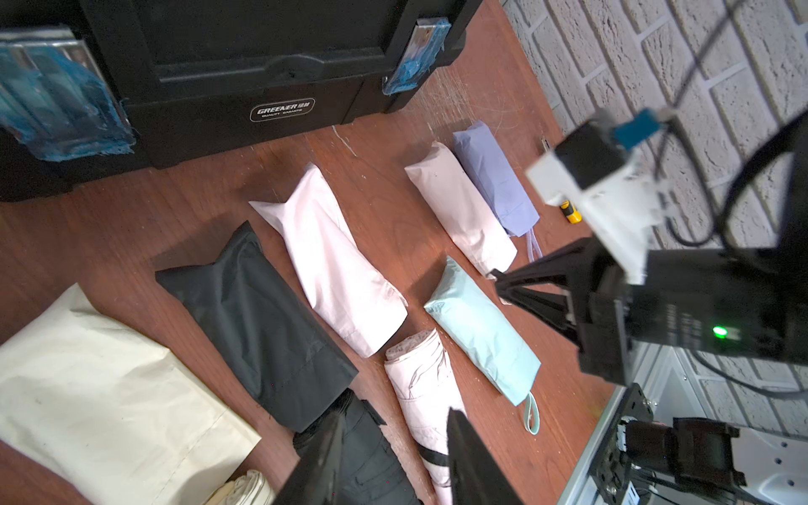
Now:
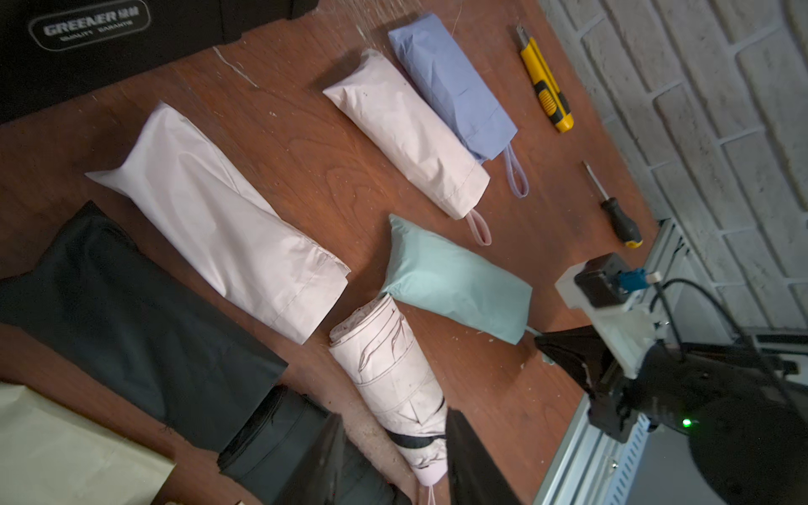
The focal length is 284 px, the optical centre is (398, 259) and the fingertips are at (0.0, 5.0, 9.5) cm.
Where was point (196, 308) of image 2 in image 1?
[303, 312]
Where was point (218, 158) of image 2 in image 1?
[334, 205]
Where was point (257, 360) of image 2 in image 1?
[339, 362]
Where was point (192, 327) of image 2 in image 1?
[299, 326]
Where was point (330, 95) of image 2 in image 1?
[408, 171]
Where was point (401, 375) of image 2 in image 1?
[440, 397]
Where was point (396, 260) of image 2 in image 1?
[445, 286]
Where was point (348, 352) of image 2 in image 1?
[403, 370]
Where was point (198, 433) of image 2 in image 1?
[284, 413]
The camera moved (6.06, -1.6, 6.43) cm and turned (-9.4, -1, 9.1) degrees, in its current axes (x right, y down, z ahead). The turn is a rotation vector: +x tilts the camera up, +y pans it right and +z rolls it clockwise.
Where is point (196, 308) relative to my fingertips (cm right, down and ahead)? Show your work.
Match in image 1: (303, 312)
Lens distortion: small
With the camera's turn undone = (303, 312) rotated by (9.4, 1, -9.1) degrees = (316, 278)
Disparity in x = 316 - 196 = 120 px
Pixels from centre = 316 - 398 = -82 px
Depth = (focal length × move right - pixels from centre × move ahead) / disparity = (284 × 6.06 - (-82) × 6.43) / 120 = (1721.04 - (-527.26)) / 120 = 2248.3 / 120 = 18.7 cm
Right of the camera ≈ -13.3 cm
Down from the camera ≈ 3.0 cm
Offset = (right, down, depth) - fingertips = (-13.3, 3.0, 18.7) - (0.0, 5.0, 9.5) = (-13.3, -2.0, 9.2) cm
Between the fingers? no
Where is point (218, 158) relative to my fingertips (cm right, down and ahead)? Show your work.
Match in image 1: (334, 205)
Lens distortion: small
With the camera's turn undone = (334, 205) rotated by (9.4, 1, -9.1) degrees = (325, 166)
Disparity in x = 325 - 218 = 107 px
Pixels from centre = 325 - 398 = -73 px
Depth = (focal length × move right - pixels from centre × move ahead) / disparity = (284 × 6.06 - (-73) × 6.43) / 107 = (1721.04 - (-469.39)) / 107 = 2190.43 / 107 = 20.5 cm
Right of the camera ≈ -13.0 cm
Down from the camera ≈ -6.9 cm
Offset = (right, down, depth) - fingertips = (-13.0, -6.9, 20.5) - (0.0, 5.0, 9.5) = (-13.0, -11.9, 11.0) cm
Between the fingers? no
